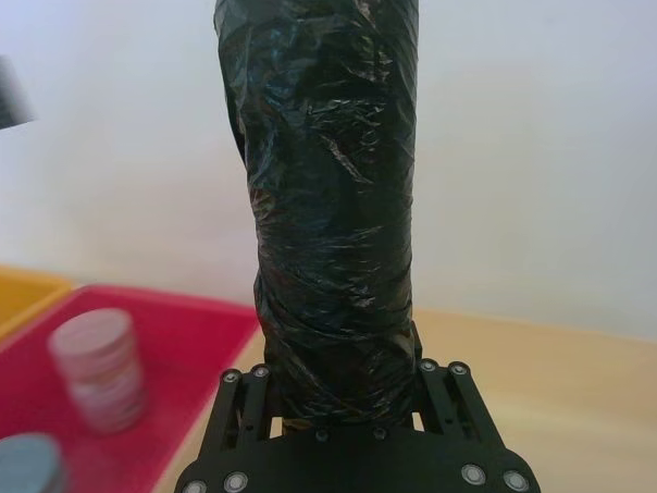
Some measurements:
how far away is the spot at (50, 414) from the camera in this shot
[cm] Around 33 centimetres.
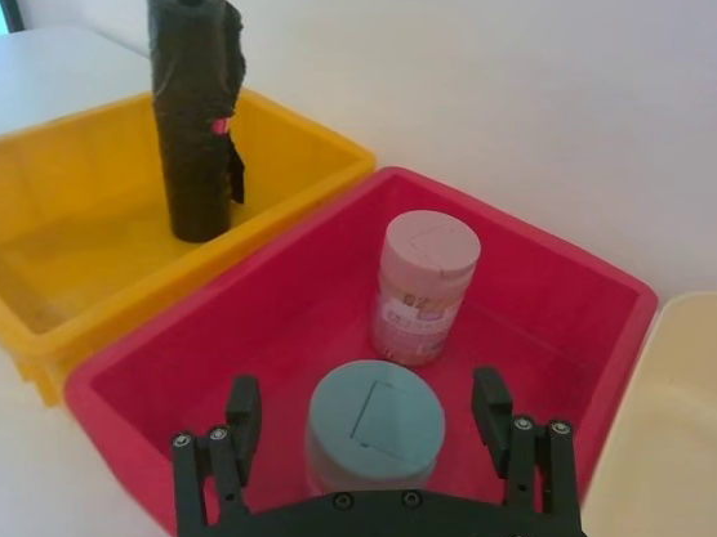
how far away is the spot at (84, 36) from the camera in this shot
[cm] Around 60 centimetres.
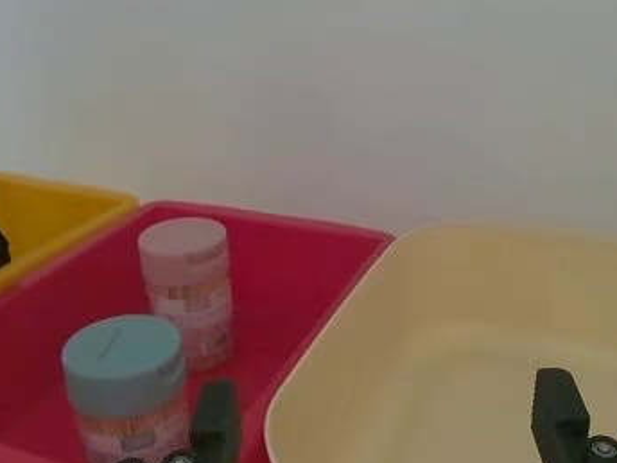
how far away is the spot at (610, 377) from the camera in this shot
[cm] Around 40 centimetres.
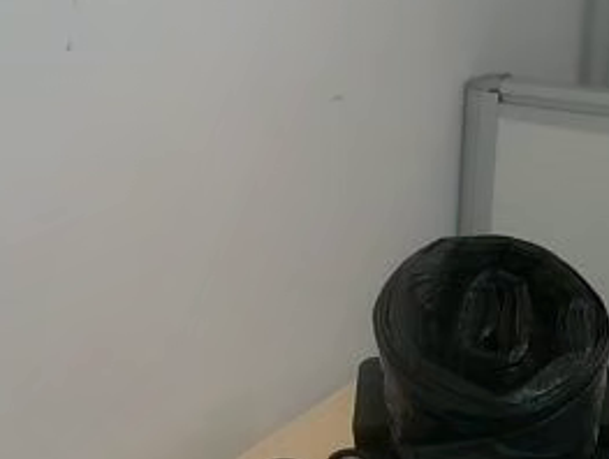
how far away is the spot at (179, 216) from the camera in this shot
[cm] Around 53 centimetres.
